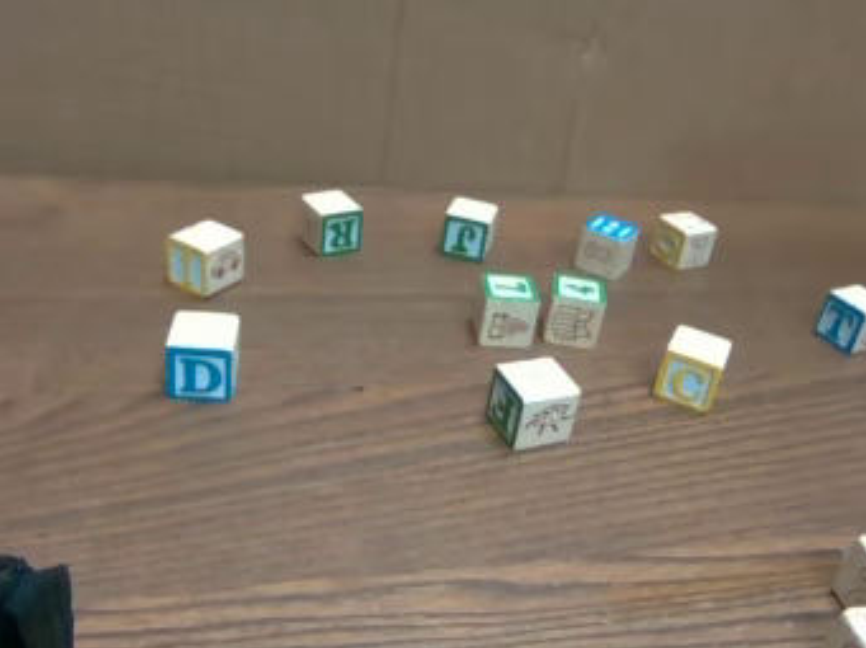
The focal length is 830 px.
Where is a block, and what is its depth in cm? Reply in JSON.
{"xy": [532, 410], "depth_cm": 37.3}
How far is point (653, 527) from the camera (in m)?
0.352
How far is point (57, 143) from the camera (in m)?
0.568
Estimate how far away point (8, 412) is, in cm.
35.7
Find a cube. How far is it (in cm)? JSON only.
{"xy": [854, 321], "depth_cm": 50.2}
